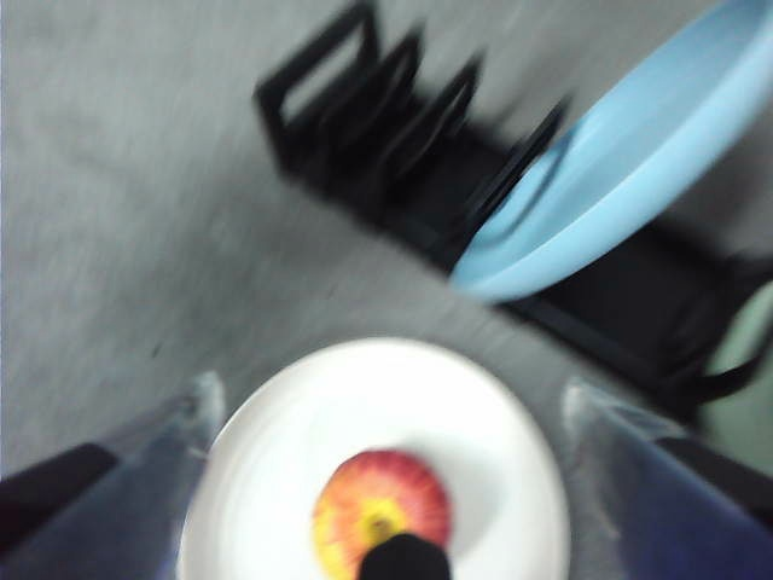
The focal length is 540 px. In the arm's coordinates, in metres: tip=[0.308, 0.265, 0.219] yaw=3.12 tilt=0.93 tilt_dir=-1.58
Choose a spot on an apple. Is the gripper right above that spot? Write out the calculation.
Apple: pixel (381, 514)
Going straight down, the gripper lands at: (395, 502)
Error right in the picture ≈ -0.006 m
Error up in the picture ≈ -0.004 m
Picture right, in the arm's axes = (cos(yaw), sin(yaw)) = (cos(3.12), sin(3.12)) = (-1.000, 0.022)
Picture up, in the arm's axes = (-sin(yaw), cos(yaw)) = (-0.022, -1.000)
Move = error right × picture right + error up × picture up = -0.006 × (-1.000, 0.022) + (-0.004) × (-0.022, -1.000) = (0.006, 0.004) m
Target = tip + move = (0.308, 0.265) + (0.006, 0.004) = (0.314, 0.269) m
Distance to move = √(0.006² + 0.004²) = 0.007 m
Lined up (within 0.02 m)? 0.007 < 0.02, so yes
